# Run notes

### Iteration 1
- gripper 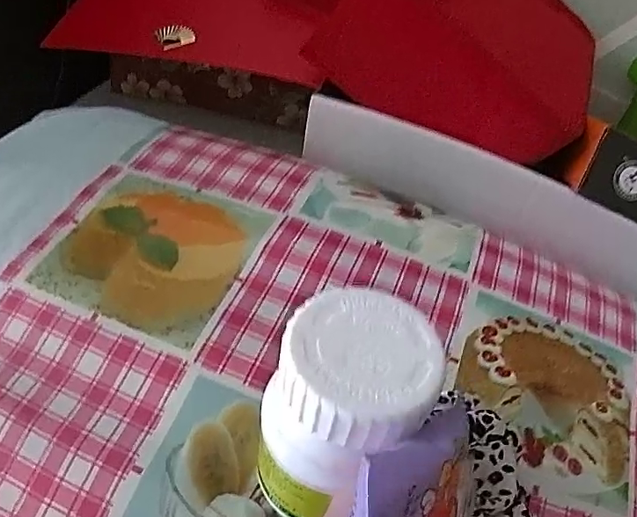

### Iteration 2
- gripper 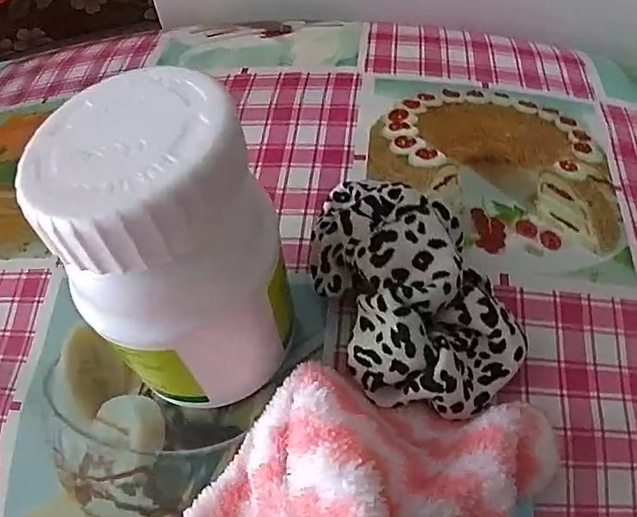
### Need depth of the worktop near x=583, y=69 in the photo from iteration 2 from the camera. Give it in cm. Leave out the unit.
27.3

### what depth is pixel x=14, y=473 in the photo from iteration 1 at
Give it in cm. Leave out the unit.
20.5

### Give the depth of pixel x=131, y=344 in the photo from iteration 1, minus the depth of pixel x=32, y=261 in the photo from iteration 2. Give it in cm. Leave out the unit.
4.6

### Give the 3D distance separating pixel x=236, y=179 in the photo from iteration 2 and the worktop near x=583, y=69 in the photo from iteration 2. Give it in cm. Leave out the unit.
24.8

